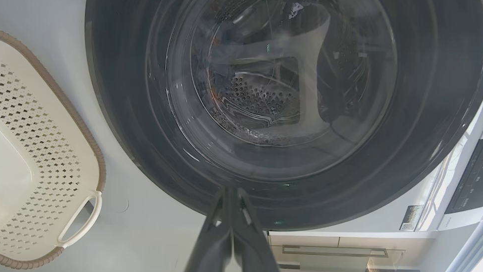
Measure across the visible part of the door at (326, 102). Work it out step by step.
Actual size ≈ 46.3 cm
Endpoints: (99, 102), (480, 102)
Apparent size = 480 − 99 = 381 px
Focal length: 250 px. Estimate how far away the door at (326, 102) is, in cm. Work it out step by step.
Depth = focal length × actual size / apparent size = 250 × 46.3 / 381 = 30.4 cm
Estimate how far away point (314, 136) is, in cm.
38.1
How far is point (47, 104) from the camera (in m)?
0.375
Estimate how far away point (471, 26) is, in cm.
23.1
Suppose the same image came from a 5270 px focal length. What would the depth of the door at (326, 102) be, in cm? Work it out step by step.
Depth = focal length × actual size / apparent size = 5270 × 46.3 / 381 = 640.4 cm
